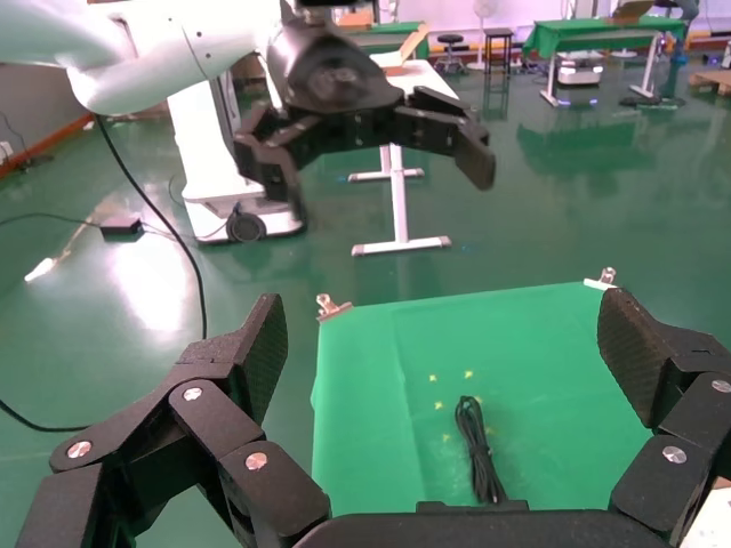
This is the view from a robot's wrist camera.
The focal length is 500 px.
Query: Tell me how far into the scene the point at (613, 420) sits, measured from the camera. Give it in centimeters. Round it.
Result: 68 centimeters
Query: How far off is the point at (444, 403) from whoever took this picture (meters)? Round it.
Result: 0.74 meters
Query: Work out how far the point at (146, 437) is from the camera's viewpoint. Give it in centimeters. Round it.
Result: 10 centimeters
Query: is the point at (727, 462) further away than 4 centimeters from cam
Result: Yes
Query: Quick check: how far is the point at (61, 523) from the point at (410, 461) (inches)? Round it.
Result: 25 inches
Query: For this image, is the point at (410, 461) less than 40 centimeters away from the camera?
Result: No
